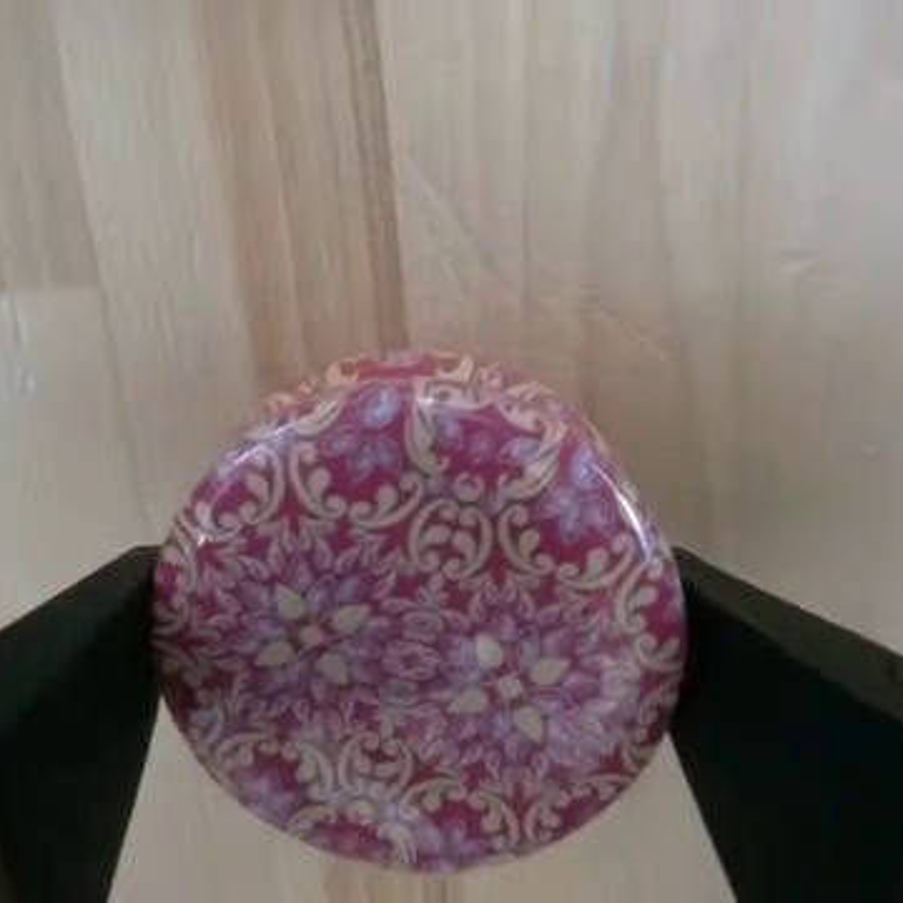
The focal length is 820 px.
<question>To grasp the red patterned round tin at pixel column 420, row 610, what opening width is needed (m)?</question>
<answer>0.058 meters.</answer>
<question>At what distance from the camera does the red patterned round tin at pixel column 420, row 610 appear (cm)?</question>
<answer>8.8 centimeters.</answer>
